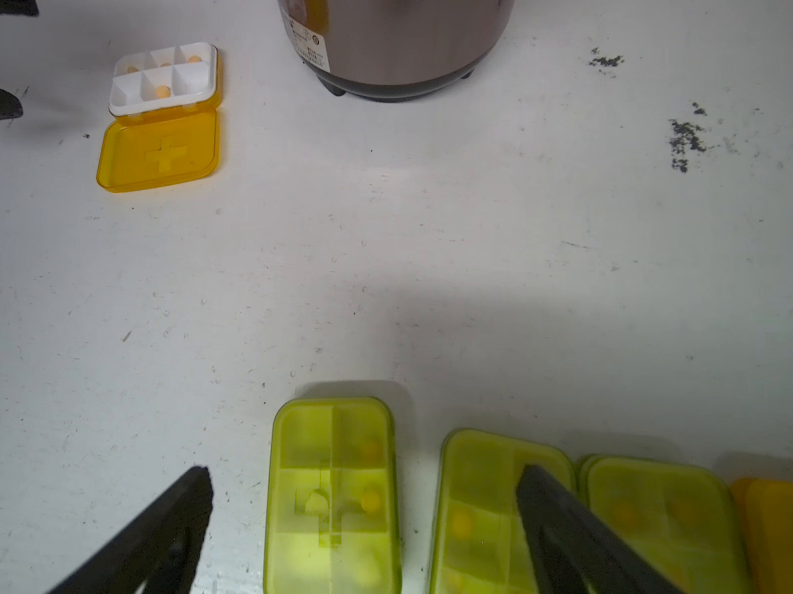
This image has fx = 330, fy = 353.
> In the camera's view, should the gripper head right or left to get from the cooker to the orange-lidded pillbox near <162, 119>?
left
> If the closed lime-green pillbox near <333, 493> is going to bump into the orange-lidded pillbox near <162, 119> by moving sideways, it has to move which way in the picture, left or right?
left
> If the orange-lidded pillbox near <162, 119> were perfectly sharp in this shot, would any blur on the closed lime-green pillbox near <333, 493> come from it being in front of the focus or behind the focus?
in front of the focus
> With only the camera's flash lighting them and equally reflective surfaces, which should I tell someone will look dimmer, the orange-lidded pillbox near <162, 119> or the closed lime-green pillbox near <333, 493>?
the orange-lidded pillbox
